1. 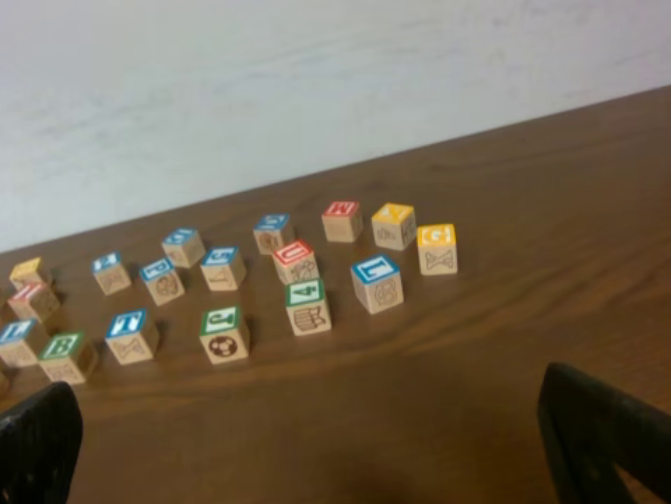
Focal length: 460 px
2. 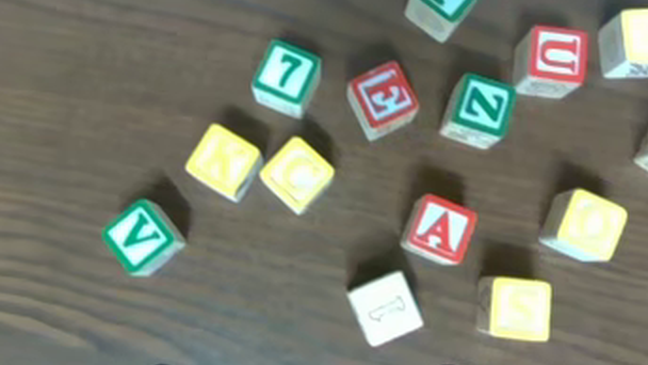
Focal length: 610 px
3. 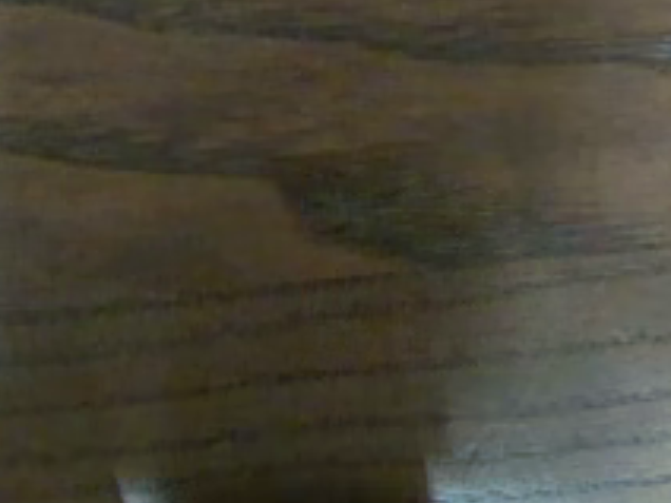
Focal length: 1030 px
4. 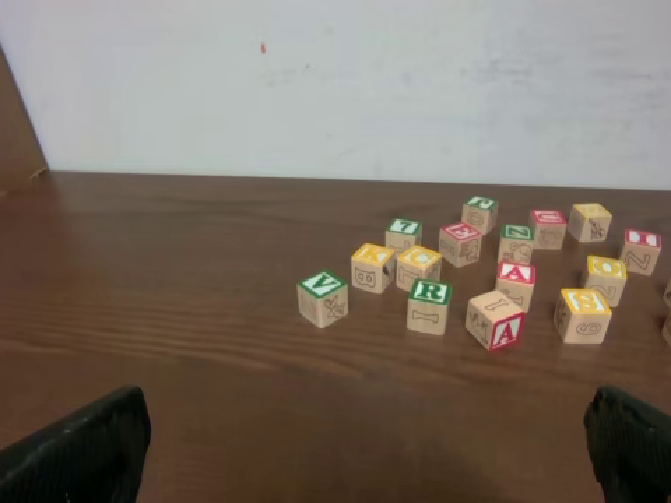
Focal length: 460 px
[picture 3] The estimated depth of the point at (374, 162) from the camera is 0.112 m.
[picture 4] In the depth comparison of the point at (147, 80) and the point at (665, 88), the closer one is the point at (665, 88).
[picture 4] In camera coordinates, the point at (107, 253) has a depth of 0.486 m.
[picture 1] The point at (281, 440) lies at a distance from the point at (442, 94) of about 0.455 m.
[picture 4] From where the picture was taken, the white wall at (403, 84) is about 0.558 m away.
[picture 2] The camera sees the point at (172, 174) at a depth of 0.357 m.
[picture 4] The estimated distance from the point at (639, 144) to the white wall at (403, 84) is 0.304 m.
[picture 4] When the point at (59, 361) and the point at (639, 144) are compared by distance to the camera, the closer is the point at (59, 361).
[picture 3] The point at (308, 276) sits 0.113 m from the camera.
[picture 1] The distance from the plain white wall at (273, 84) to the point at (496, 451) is 0.450 m.
